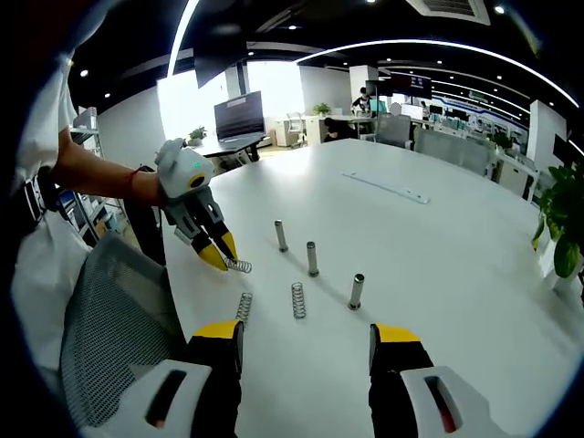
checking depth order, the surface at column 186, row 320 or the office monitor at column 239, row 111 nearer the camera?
The surface at column 186, row 320, it seems.
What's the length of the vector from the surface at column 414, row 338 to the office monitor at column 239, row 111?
Close to 108.6 centimeters.
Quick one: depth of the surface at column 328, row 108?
The camera is 380.0 centimeters from the surface at column 328, row 108.
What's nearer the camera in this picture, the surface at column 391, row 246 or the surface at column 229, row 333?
The closer one is the surface at column 229, row 333.
